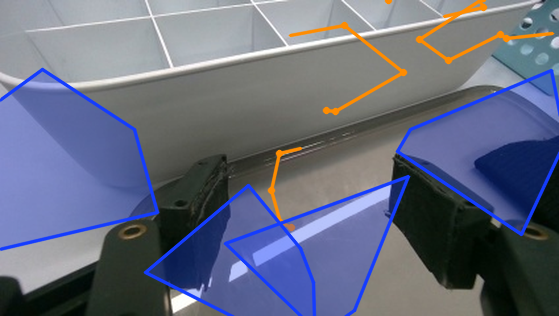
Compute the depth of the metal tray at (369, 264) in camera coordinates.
About 5.8 inches from the camera.
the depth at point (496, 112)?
Roughly 8.9 inches from the viewpoint.
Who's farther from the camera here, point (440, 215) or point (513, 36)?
Looks like point (513, 36).
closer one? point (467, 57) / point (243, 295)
Looks like point (243, 295).
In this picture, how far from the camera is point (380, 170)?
The camera is 7.2 inches from point (380, 170).
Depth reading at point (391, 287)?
It's 5.6 inches away.
